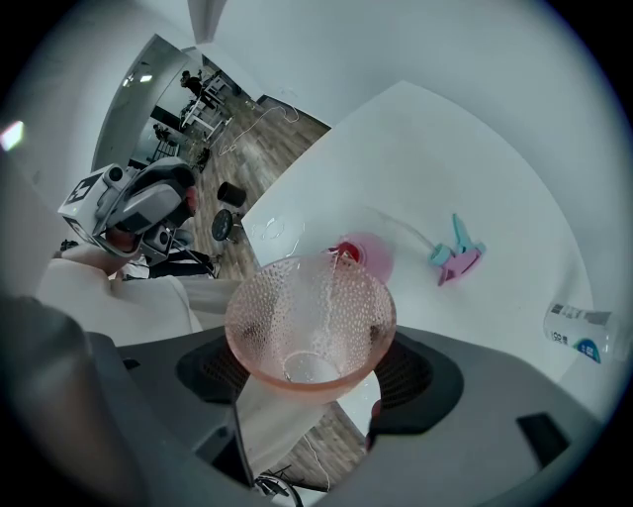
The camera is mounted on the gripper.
Question: Of the cup seen at (311, 318) and the spot at (413, 242), which lies nearer to the camera?
Answer: the cup seen at (311, 318)

Question: Distance from the container seen at (366, 254) to the spot at (413, 242)?
Answer: 16.2 cm

Question: Measure how far the spot at (389, 306) and the spot at (424, 336) are from each other.
Answer: 2.2 cm

Question: Assess if the spot at (424, 336) is at a larger distance from the camera than the container seen at (366, 254).
Answer: no

Question: How far does the camera sit from the spot at (257, 146)?
Answer: 171.8 cm

Question: How far is it from the spot at (363, 307) over to the cup seen at (311, 318)?
Answer: 3.8 cm

Question: Which is farther from the spot the photo was taken from, the spot at (411, 286) or the spot at (389, 306)?
Answer: the spot at (411, 286)

